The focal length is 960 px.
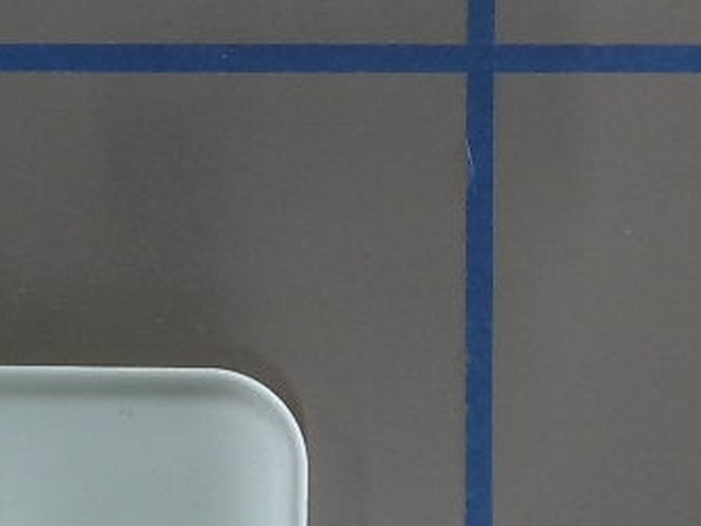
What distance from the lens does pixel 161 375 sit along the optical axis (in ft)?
1.12

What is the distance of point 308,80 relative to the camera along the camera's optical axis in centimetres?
35.1

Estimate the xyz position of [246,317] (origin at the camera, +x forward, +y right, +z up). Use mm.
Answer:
(350, -38, -20)

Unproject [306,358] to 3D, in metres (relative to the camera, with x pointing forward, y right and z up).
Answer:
(0.350, -0.016, -0.035)

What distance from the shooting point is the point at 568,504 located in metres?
0.35

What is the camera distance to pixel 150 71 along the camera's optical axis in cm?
35.0

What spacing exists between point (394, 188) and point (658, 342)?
0.366 feet

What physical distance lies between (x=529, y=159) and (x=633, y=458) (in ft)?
0.38

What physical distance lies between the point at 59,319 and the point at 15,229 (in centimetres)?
3.6

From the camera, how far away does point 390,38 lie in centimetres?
35.2

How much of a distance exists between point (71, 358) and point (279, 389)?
0.253 ft

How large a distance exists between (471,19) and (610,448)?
16.4 centimetres

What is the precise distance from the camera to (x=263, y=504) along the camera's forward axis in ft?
1.13

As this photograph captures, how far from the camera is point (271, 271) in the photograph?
35.0 centimetres

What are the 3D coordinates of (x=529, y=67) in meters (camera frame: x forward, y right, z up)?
(0.354, 0.065, 0.071)

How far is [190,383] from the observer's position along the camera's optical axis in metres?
0.34

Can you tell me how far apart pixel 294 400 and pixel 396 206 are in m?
0.08

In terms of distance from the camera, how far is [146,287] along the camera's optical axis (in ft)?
1.15
